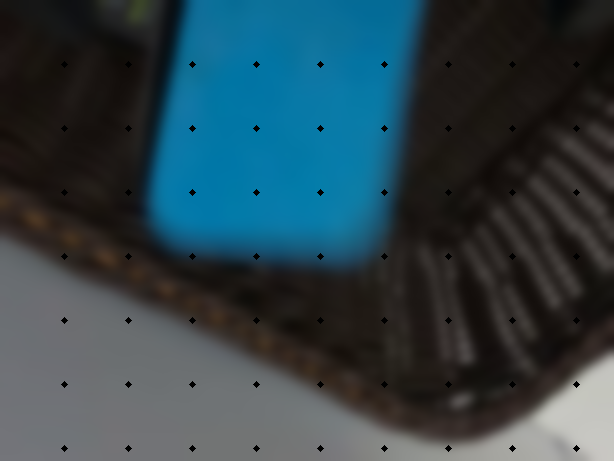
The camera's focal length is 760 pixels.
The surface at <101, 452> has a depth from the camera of 286 millimeters.
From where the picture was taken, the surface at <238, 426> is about 342 millimeters away.
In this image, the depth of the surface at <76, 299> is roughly 334 millimeters.
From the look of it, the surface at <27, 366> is 292 millimeters from the camera.
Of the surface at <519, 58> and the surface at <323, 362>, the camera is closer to the surface at <323, 362>.
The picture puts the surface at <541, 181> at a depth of 392 millimeters.
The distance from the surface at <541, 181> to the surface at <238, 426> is 195 millimeters.
